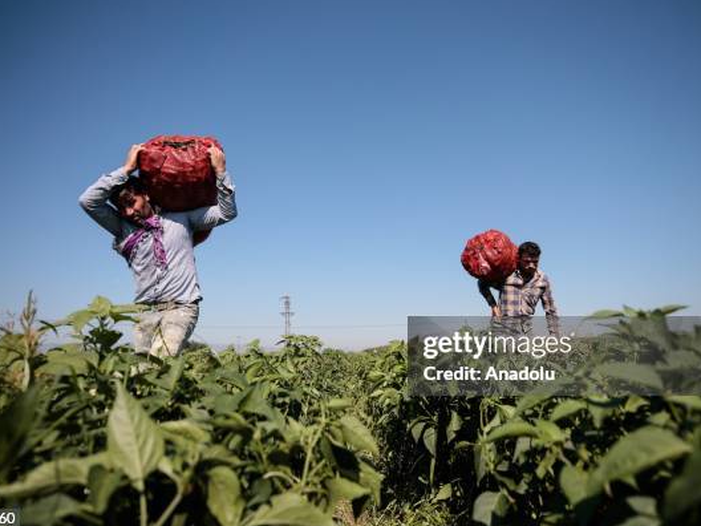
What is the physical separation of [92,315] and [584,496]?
142 centimetres

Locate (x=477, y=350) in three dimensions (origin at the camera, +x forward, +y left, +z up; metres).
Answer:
(2.69, -0.71, -0.49)

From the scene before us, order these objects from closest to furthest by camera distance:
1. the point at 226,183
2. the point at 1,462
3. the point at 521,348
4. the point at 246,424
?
the point at 1,462
the point at 246,424
the point at 521,348
the point at 226,183

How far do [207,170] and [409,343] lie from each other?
1755 millimetres

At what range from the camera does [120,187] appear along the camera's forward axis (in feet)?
10.5

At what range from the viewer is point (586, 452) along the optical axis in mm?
1232

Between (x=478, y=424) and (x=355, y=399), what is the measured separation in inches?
156

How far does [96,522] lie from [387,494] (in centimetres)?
310

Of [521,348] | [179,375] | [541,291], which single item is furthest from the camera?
[541,291]

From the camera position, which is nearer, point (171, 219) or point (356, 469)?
point (356, 469)

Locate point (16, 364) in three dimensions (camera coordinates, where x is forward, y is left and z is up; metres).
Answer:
(1.21, 0.88, -0.27)

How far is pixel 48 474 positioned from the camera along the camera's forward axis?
0.80 m

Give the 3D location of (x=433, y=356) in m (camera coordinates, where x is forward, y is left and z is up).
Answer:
(2.77, -0.48, -0.55)

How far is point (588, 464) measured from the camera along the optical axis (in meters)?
1.27

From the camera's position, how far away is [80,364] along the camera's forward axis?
1237 millimetres

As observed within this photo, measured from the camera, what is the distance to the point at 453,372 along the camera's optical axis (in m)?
2.67

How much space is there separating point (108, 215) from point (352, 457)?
2758 mm

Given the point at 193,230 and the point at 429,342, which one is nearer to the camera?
the point at 429,342

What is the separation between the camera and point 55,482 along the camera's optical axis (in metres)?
0.80

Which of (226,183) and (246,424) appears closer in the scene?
(246,424)

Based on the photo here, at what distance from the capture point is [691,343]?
1217mm

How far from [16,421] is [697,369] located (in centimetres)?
146

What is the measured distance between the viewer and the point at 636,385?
1.27 m
